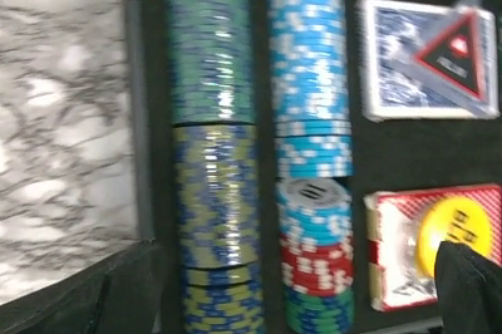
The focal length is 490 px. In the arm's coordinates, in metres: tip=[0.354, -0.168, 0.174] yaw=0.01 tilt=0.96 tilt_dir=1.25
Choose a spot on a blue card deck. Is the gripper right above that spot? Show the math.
Blue card deck: at (423, 60)
Where the gripper would land: (226, 235)
Offset right in the picture ≈ 0.109 m
Offset up in the picture ≈ 0.093 m
Picture right, in the arm's axes = (cos(yaw), sin(yaw)) = (cos(0.01), sin(0.01)) = (1.000, 0.010)
Picture up, in the arm's axes = (-sin(yaw), cos(yaw)) = (-0.010, 1.000)
Move = offset right · picture right + offset up · picture up = 0.109 · (1.000, 0.010) + 0.093 · (-0.010, 1.000) = (0.108, 0.094) m
New position = tip + move = (0.354, -0.168) + (0.108, 0.094) = (0.462, -0.074) m
Length of the move = √(0.108² + 0.094²) = 0.143 m
Lined up (within 0.02 m)? 0.143 ≥ 0.02, so no
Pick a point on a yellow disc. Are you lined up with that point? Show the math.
Yellow disc: at (457, 230)
Where the gripper would land: (226, 235)
Offset right in the picture ≈ 0.128 m
Offset up in the picture ≈ -0.001 m
Picture right, in the arm's axes = (cos(yaw), sin(yaw)) = (cos(0.01), sin(0.01)) = (1.000, 0.010)
Picture up, in the arm's axes = (-sin(yaw), cos(yaw)) = (-0.010, 1.000)
Move = offset right · picture right + offset up · picture up = 0.128 · (1.000, 0.010) + (-0.001) · (-0.010, 1.000) = (0.128, 0.000) m
New position = tip + move = (0.354, -0.168) + (0.128, 0.000) = (0.482, -0.168) m
Length of the move = √(0.128² + 0.000²) = 0.128 m
Lined up (within 0.02 m)? 0.128 ≥ 0.02, so no
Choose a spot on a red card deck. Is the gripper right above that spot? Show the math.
Red card deck: at (398, 249)
Where the gripper would land: (226, 235)
Offset right in the picture ≈ 0.099 m
Offset up in the picture ≈ -0.012 m
Picture right, in the arm's axes = (cos(yaw), sin(yaw)) = (cos(0.01), sin(0.01)) = (1.000, 0.010)
Picture up, in the arm's axes = (-sin(yaw), cos(yaw)) = (-0.010, 1.000)
Move = offset right · picture right + offset up · picture up = 0.099 · (1.000, 0.010) + (-0.012) · (-0.010, 1.000) = (0.099, -0.011) m
New position = tip + move = (0.354, -0.168) + (0.099, -0.011) = (0.453, -0.179) m
Length of the move = √(0.099² + (-0.011)²) = 0.100 m
Lined up (within 0.02 m)? 0.100 ≥ 0.02, so no
